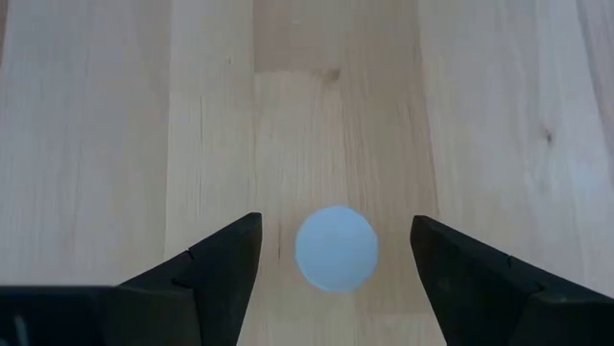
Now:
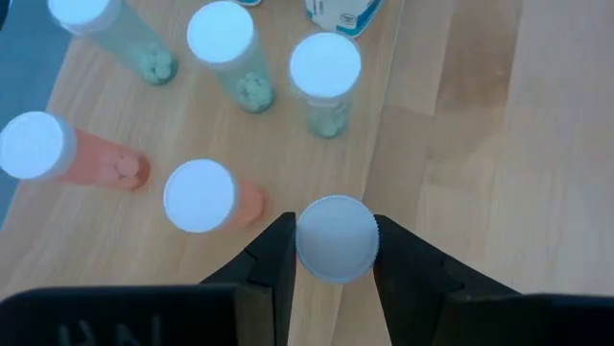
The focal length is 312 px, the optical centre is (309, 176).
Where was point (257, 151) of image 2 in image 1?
out of view
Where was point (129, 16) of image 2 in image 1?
out of view
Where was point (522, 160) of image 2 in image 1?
[23, 139]
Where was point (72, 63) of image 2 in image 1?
out of view
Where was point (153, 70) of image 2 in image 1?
out of view
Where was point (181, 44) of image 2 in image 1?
out of view
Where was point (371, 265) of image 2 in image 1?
on the gripper
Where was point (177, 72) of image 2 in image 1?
out of view
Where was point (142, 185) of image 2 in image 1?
out of view
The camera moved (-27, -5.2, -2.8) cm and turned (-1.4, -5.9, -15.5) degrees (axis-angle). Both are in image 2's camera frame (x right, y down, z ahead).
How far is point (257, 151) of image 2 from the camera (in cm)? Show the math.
Same point in image 1: out of view, so can't triangulate
Estimated depth ≈ 17.4 cm
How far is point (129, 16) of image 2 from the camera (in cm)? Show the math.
Same point in image 1: out of view, so can't triangulate
Estimated depth ≈ 13.7 cm
